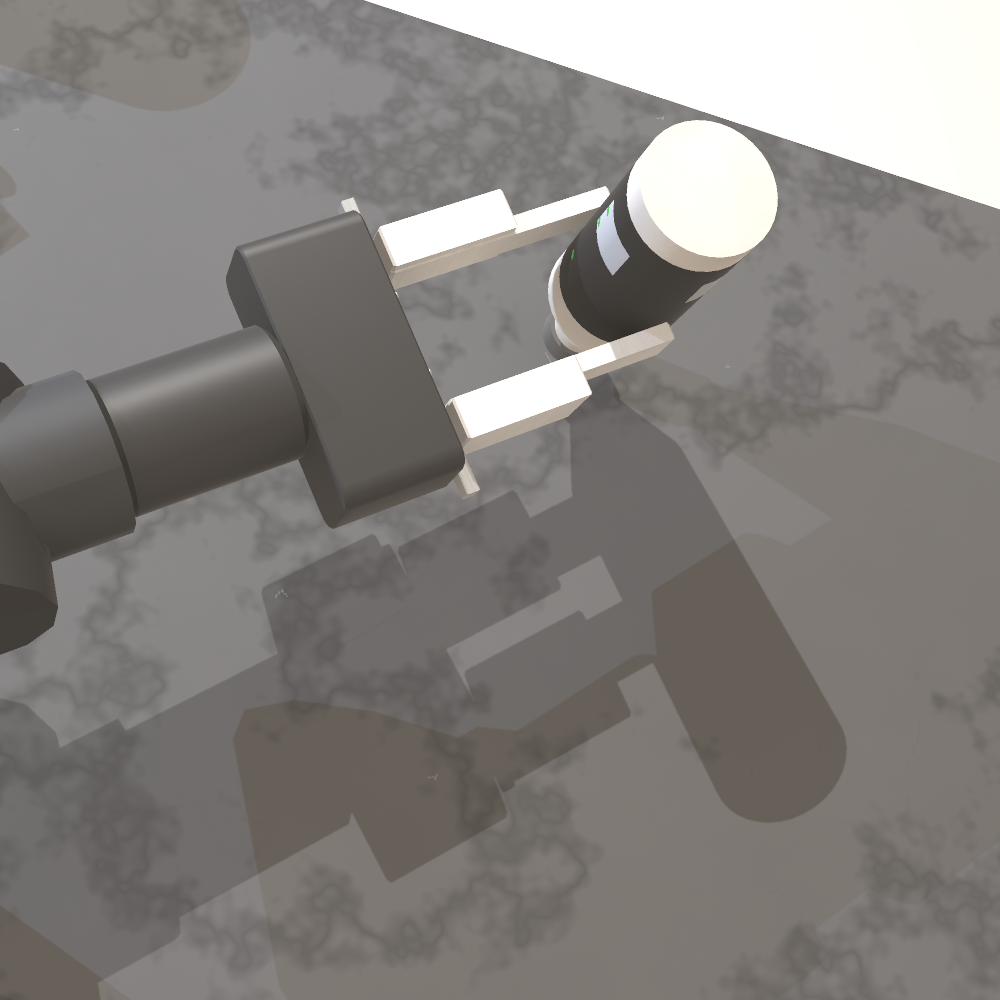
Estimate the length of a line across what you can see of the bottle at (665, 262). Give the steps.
Physical size ≈ 5.4 cm
Opposite edges: (604, 201), (700, 297)
Size in pixels = √((700 − 604)² + (297 − 201)²) = 136 px
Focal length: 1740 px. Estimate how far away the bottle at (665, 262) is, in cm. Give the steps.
Distance from the camera = focal length × physical size / size in pixels = 1740 × 5.4 / 136 = 69.1 cm
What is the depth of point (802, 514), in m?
0.822
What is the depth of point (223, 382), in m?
0.657
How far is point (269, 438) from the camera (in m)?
0.666
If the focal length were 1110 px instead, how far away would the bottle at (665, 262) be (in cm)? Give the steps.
Distance from the camera = focal length × physical size / size in pixels = 1110 × 5.4 / 136 = 44.1 cm
